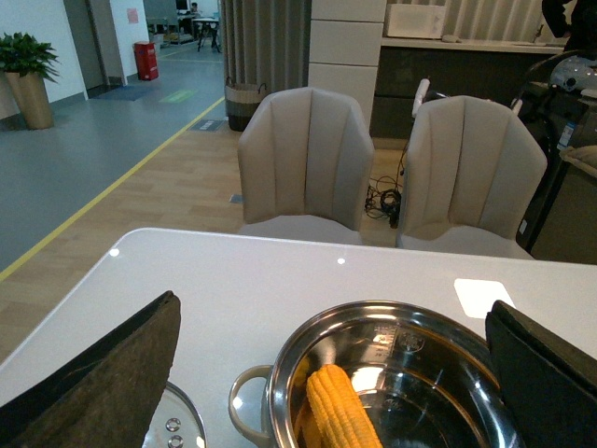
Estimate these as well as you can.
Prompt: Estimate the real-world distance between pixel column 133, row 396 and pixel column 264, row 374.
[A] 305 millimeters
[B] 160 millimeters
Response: [A]

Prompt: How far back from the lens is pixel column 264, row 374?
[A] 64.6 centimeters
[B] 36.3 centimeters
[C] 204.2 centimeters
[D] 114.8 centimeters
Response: [B]

